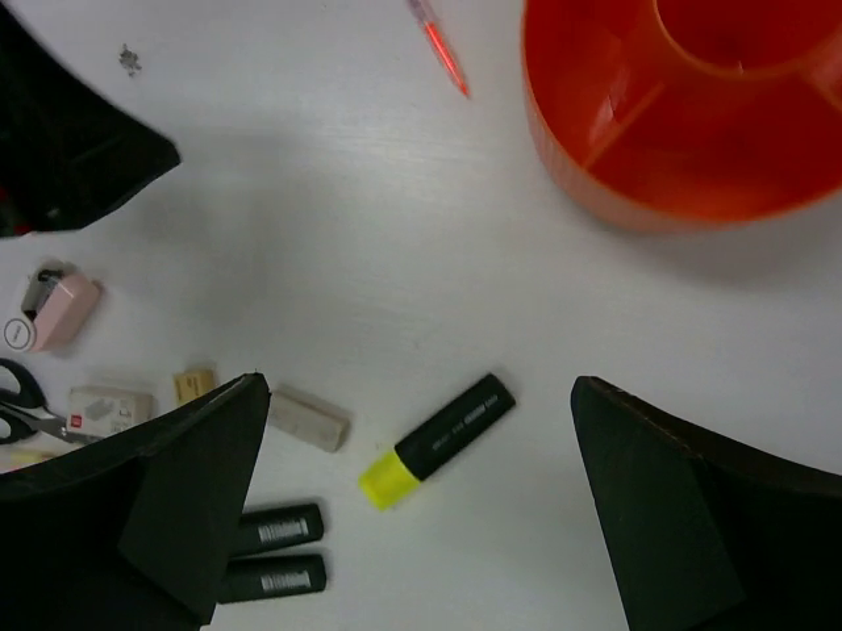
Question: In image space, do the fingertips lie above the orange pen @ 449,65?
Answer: No

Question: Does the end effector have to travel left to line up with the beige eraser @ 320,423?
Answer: Yes

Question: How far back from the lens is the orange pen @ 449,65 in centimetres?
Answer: 29.8 centimeters

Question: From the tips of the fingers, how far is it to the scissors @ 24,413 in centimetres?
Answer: 36.6 centimeters

